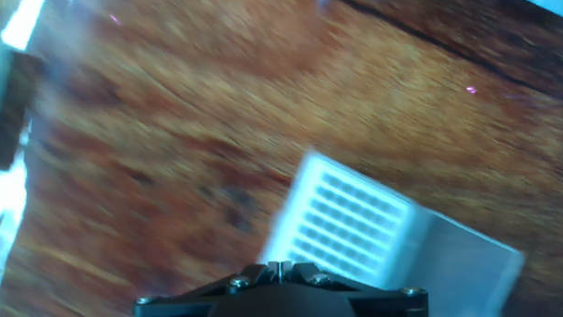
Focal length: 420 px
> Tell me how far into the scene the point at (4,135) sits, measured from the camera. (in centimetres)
roughly 36.7 cm
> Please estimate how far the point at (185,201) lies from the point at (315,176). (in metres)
roughly 0.125 m
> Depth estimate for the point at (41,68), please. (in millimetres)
roughly 362 mm
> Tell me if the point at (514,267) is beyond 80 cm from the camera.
nope
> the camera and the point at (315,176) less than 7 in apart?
nope
